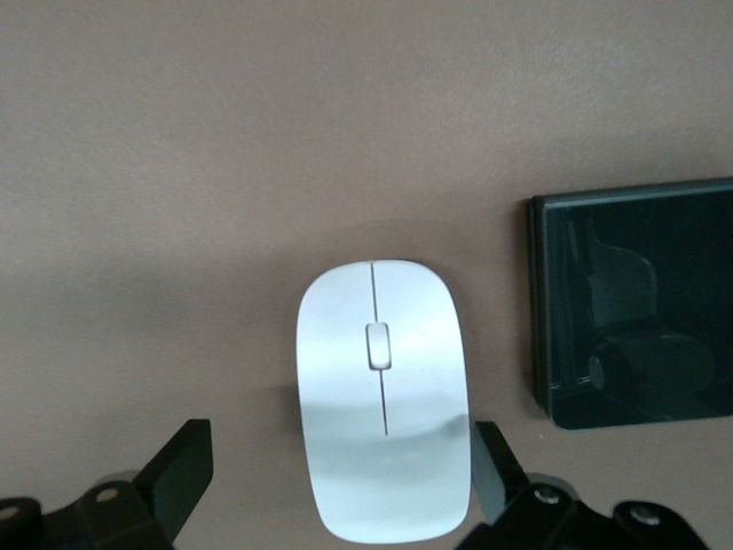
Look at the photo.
Prompt: If you measured straight from the surface at x=682, y=348 to the surface at x=664, y=406 with a ruler, what would you get?
Options: 0.2 in | 0.9 in | 1.7 in | 0.4 in
Response: 0.9 in

Prompt: What's the camera's distance to the surface at x=664, y=406?
Options: 6.2 in | 12.4 in
Response: 6.2 in

Prompt: Report the depth value at the surface at x=152, y=322.
Options: 2.2 in | 3.8 in | 6.6 in
Response: 6.6 in

Prompt: How far is the surface at x=664, y=327 from me, looking through this camera?
Options: 1.7 in | 2.6 in | 5.9 in | 3.9 in
Response: 5.9 in

Prompt: What's the range from the camera to the surface at x=36, y=59?
Options: 8.9 in | 5.9 in
Response: 5.9 in

Prompt: Let me check the distance from the surface at x=36, y=59 to the surface at x=210, y=462.
Options: 3.1 in | 1.7 in | 5.9 in | 0.9 in
Response: 5.9 in

